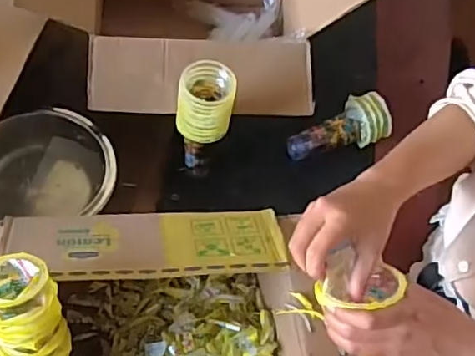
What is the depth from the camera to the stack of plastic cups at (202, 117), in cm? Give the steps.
Opposite edges: (211, 60), (197, 175)
Physical size across the line of sight ≈ 16.6 cm
Size in pixels = √((211 − 197)² + (175 − 60)²) = 116 px
Focal length ≈ 570 px
Depth = focal length × physical size / size in pixels = 570 × 16.6 / 116 = 81.6 cm
